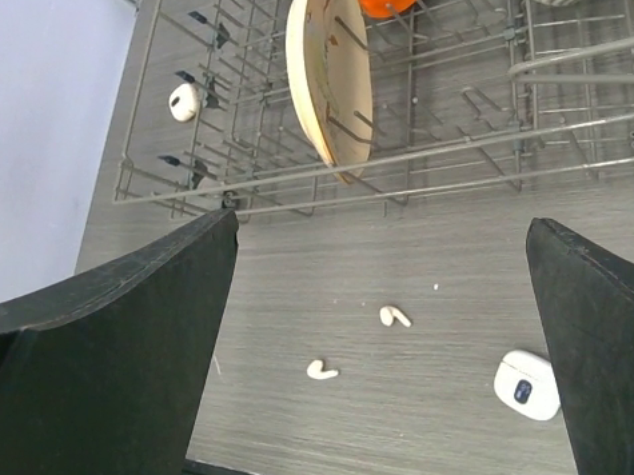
the white charging case at (525, 382) left-right offset from the jaws: right by 4.3 inches
gripper approach distance the white charging case at (525, 382): 2.1 inches
